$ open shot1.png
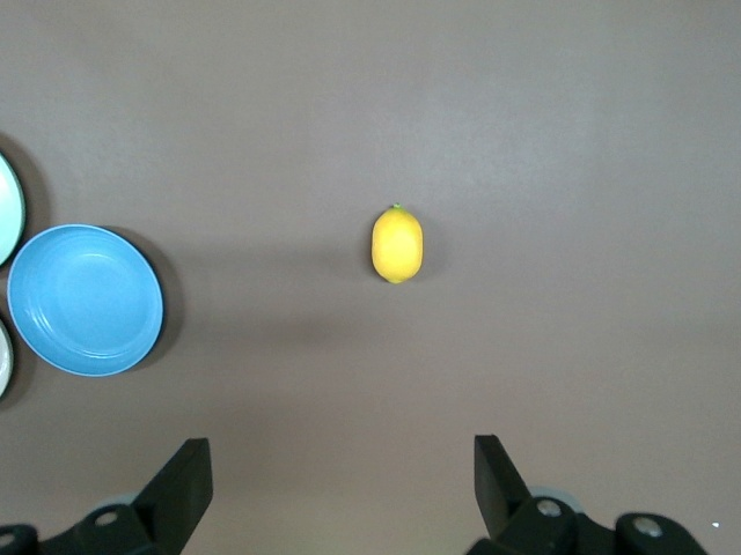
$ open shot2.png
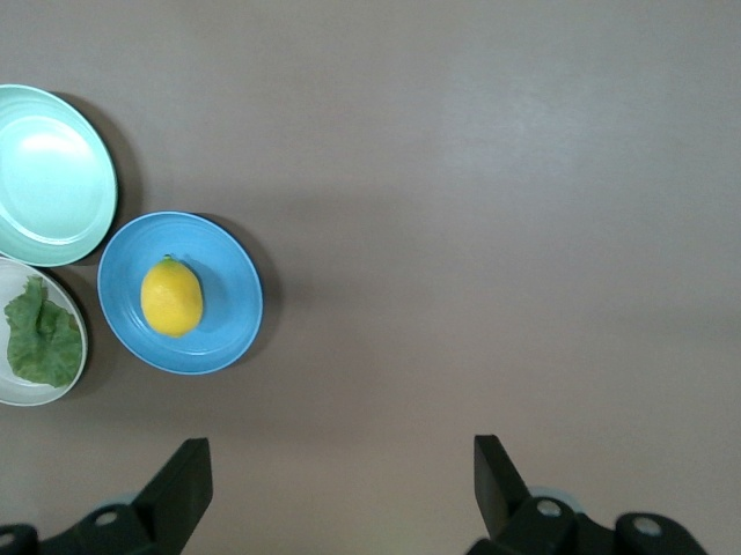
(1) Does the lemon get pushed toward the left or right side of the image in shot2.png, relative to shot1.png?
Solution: left
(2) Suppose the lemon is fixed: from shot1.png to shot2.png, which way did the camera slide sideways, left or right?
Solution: right
